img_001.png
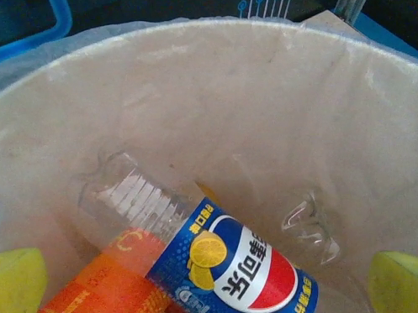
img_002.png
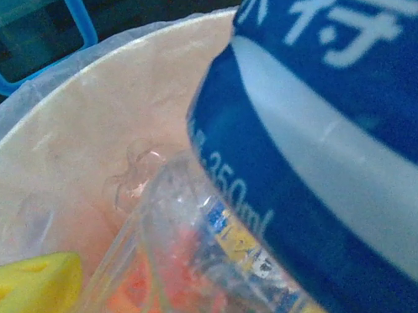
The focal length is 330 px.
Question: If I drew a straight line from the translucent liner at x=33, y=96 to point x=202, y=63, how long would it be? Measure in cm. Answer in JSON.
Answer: {"answer_cm": 8.5}

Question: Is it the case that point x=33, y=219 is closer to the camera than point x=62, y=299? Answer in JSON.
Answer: {"answer": false}

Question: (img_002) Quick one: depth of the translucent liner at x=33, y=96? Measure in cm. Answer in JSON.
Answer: {"answer_cm": 14.1}

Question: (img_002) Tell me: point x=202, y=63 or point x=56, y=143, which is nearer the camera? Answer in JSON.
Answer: {"answer": "point x=56, y=143"}

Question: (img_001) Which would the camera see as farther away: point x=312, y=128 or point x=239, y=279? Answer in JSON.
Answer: {"answer": "point x=312, y=128"}

